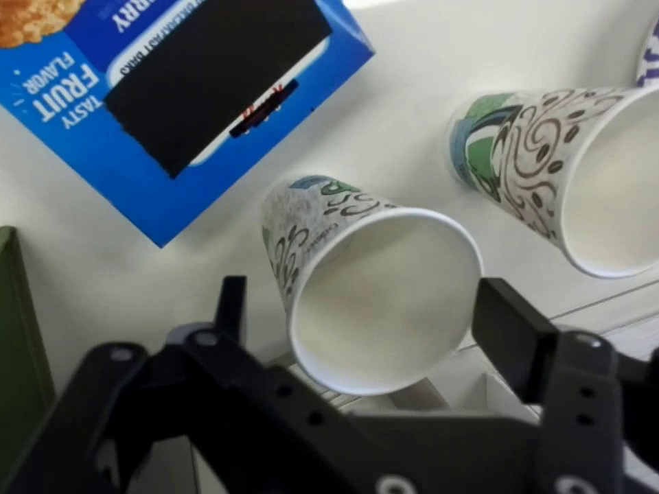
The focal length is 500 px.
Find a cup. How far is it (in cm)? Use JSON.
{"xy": [579, 156], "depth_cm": 20.3}
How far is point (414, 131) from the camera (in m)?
0.304
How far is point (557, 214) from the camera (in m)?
0.216
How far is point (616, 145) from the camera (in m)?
0.261
